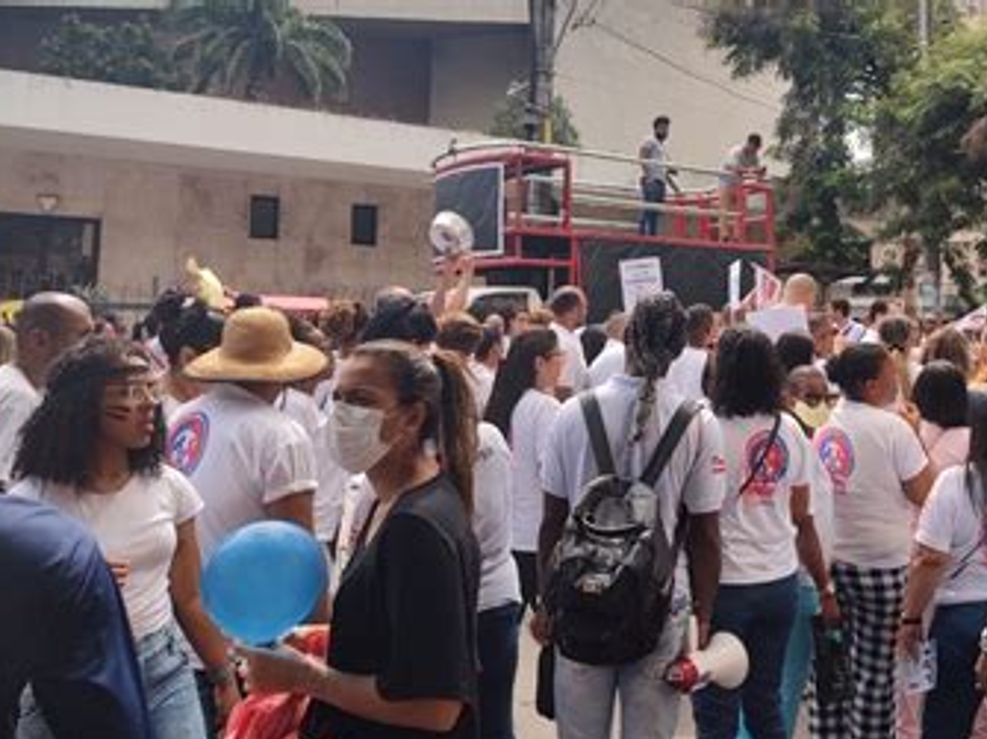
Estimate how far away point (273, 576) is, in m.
2.156
